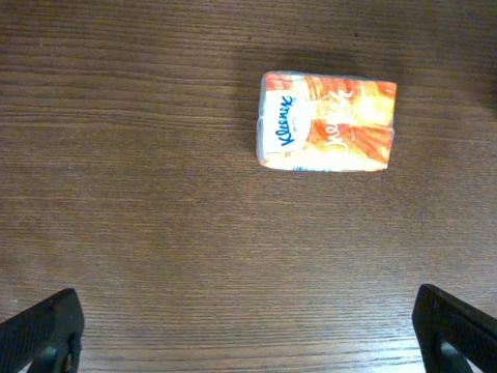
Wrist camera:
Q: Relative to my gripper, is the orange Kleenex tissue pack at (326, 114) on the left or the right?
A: Pretty sure it's right.
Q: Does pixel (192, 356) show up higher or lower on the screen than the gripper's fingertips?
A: Pixel (192, 356) is lower in the image.
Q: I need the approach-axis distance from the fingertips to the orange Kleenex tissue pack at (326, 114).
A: About 11.6 cm, forward only.
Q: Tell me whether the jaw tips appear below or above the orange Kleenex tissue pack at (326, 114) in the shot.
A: In the shot, the jaw tips are below the orange Kleenex tissue pack at (326, 114).
